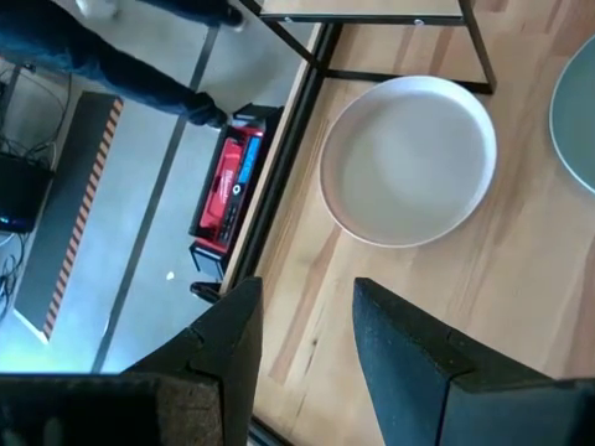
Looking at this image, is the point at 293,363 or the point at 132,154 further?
the point at 132,154

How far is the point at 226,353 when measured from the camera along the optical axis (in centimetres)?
6.5

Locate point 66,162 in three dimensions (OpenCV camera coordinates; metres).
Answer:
(-1.533, -0.399, 2.571)

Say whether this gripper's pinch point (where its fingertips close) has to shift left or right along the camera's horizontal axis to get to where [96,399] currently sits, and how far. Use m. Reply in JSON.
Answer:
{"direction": "left", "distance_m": 0.022}

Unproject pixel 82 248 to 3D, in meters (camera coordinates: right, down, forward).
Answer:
(-1.274, 0.150, 2.302)

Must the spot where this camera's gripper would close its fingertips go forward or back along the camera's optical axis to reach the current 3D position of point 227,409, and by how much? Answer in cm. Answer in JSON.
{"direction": "back", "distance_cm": 4.9}

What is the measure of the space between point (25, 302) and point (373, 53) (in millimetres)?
2881

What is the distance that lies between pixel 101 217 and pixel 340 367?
2.17 metres

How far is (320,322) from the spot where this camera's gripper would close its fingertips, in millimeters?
368

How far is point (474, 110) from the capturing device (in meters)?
0.41

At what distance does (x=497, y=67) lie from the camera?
1.363 ft

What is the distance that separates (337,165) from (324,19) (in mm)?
169

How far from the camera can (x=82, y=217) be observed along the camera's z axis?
7.742 ft

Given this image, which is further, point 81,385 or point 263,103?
point 263,103

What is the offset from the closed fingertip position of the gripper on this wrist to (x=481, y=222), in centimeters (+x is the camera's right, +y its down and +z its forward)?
(17.3, -2.1, 28.7)

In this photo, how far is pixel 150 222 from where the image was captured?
2011 millimetres

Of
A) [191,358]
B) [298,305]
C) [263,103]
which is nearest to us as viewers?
[191,358]

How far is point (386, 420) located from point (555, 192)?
0.36 m

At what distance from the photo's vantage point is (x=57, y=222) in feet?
8.19

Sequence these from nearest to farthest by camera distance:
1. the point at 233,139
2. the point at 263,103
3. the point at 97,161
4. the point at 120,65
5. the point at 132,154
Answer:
the point at 233,139
the point at 120,65
the point at 263,103
the point at 132,154
the point at 97,161

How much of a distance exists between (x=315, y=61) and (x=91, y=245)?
2170mm

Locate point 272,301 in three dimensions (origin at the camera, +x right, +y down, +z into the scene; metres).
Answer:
(-0.033, 0.099, 0.504)

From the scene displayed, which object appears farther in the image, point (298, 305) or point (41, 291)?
point (41, 291)

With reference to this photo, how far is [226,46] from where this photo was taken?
1945mm

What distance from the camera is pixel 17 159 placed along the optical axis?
2501mm

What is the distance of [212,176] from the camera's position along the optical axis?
3.949ft

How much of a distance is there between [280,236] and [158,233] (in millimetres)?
1603
